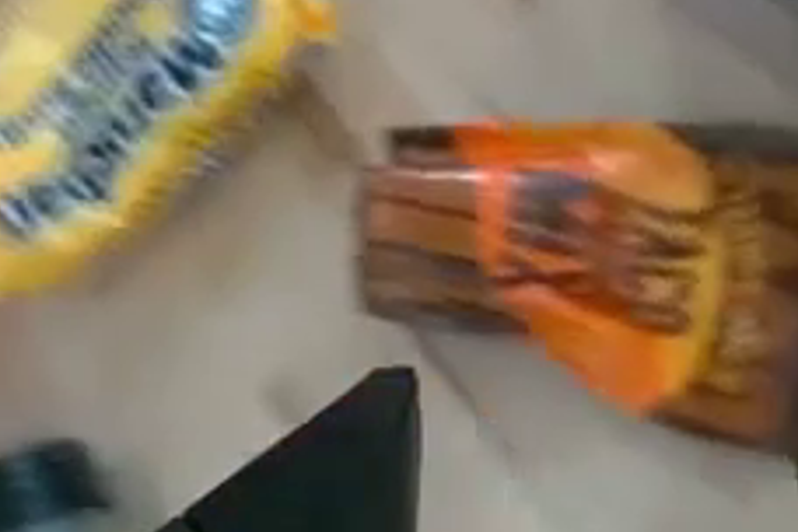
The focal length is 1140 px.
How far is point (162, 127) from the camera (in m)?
0.29
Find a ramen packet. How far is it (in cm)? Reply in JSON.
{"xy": [638, 243], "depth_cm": 27.4}
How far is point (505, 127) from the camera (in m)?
0.29
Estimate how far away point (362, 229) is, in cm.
27.5
